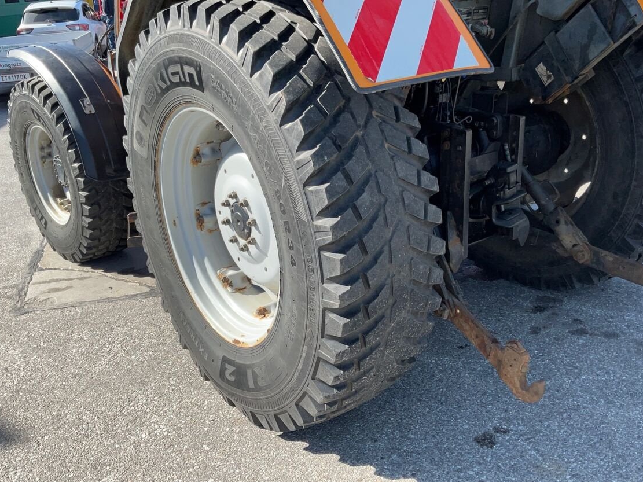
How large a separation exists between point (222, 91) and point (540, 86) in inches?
54.3

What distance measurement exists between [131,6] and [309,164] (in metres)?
1.34

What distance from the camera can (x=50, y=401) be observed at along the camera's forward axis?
286 cm

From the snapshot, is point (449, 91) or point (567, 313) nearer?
point (449, 91)

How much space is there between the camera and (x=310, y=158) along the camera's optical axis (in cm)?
178

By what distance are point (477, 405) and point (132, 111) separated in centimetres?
194

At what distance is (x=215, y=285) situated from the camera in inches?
111

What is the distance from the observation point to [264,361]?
2310mm

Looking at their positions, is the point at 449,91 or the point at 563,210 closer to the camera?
the point at 449,91

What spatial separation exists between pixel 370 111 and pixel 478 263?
2088 mm

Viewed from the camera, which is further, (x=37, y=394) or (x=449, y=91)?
(x=37, y=394)

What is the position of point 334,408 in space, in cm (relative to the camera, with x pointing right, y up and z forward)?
(4, -58, 214)

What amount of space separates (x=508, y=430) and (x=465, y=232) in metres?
0.83

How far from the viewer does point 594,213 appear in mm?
3144

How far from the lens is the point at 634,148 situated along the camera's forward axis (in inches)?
115

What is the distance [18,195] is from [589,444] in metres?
5.73

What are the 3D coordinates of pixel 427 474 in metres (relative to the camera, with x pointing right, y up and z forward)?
(0.40, -0.87, 2.30)

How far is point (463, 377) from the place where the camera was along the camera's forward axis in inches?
112

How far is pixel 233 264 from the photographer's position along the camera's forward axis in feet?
9.43

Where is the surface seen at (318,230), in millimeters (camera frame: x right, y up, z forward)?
(-8, 33, 1833)

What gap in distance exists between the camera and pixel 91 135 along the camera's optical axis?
3.57m
